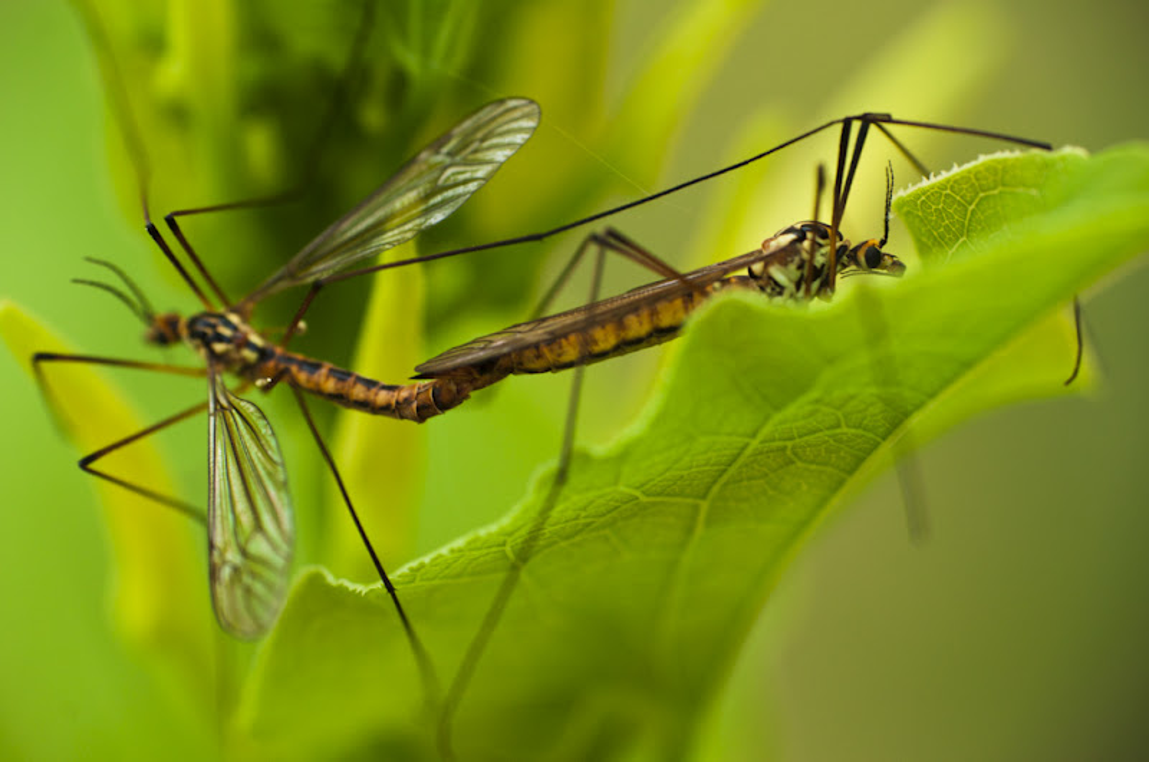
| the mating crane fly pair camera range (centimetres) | 7 |
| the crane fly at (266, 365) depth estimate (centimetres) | 7 |
